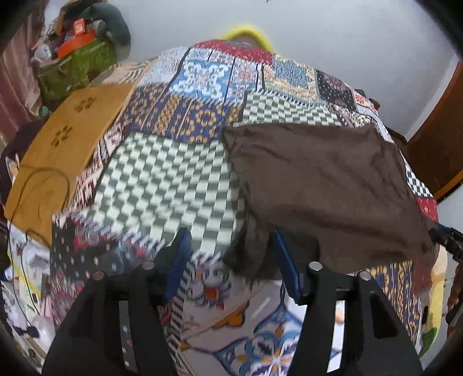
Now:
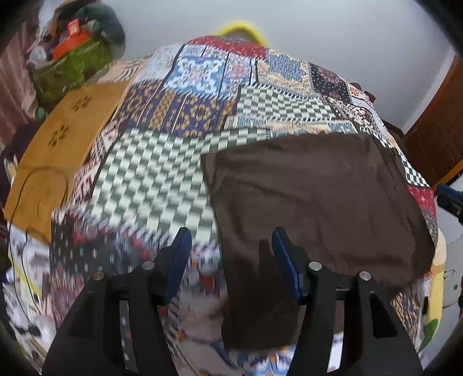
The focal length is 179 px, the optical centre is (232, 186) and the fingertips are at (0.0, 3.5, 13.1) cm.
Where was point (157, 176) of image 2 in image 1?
[161, 183]
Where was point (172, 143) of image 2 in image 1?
[177, 148]
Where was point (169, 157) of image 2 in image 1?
[174, 163]
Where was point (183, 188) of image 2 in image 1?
[188, 197]
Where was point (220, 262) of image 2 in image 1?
[225, 273]
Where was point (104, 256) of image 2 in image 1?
[106, 264]
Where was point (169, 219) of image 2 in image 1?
[173, 228]
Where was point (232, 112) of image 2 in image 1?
[238, 119]
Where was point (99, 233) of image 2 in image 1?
[101, 240]
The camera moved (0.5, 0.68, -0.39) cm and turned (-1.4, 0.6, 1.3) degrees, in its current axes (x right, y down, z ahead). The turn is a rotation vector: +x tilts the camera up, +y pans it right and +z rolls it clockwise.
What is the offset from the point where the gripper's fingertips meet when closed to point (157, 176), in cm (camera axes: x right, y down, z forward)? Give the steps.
Same point in image 1: (161, 183)
Lens distortion: small
With the camera's turn undone = (161, 183) rotated by (1.4, -0.6, -1.3) degrees = (159, 180)
Parallax in y = 180 − 176 = 4 px, too small to triangulate
Estimated depth ≈ 24.9 cm
Right of the camera ≈ -11.1 cm
Down from the camera ≈ -1.6 cm
Offset = (right, down, depth) − fingertips = (-11.1, -1.6, 24.9) − (0.0, 3.5, 13.1) = (-11.1, -5.1, 11.8) cm
If I closed now, would that point be between the fingertips? no
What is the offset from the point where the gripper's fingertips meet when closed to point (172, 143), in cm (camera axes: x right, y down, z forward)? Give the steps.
Same point in image 1: (177, 148)
Lens distortion: small
With the camera's turn undone = (177, 148) rotated by (1.4, -0.6, -1.3) degrees = (174, 145)
Parallax in x = 174 − 172 = 2 px, too small to triangulate
Estimated depth ≈ 30.0 cm
Right of the camera ≈ -10.7 cm
Down from the camera ≈ -7.8 cm
Offset = (right, down, depth) − fingertips = (-10.7, -7.8, 30.0) − (0.0, 3.5, 13.1) = (-10.7, -11.3, 16.9) cm
If I closed now, would that point be between the fingertips? no
